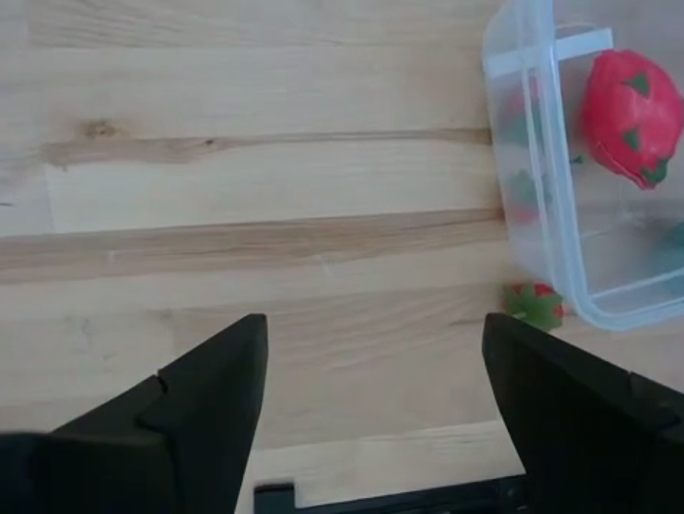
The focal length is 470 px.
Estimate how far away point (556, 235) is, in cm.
20.9
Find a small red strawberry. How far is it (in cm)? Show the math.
Position in the image: (531, 303)
Edge pixels: (504, 289), (562, 316)
Size in the image = sqrt((562 - 504)**2 + (316 - 289)**2) = 64 px
True size ~ 3.8 cm
Depth = focal length * true size / size in the image = 470 * 3.8 / 64 = 27.9 cm
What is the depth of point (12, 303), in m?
0.252
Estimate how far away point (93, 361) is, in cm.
26.4
